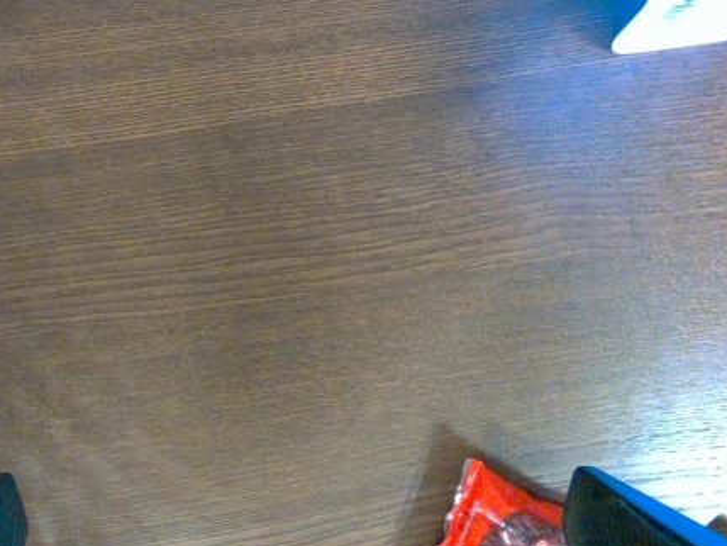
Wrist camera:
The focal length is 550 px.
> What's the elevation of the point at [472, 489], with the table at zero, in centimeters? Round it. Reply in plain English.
Relative to the table, the height of the point at [472, 489] is 2 cm.
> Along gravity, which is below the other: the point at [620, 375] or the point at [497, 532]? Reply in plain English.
The one that's lower is the point at [620, 375].
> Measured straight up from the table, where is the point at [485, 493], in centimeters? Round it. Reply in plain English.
The point at [485, 493] is 2 cm above the table.
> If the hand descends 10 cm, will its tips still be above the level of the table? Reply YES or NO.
YES
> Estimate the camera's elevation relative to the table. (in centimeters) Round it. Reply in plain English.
The camera is 33 cm above the table.
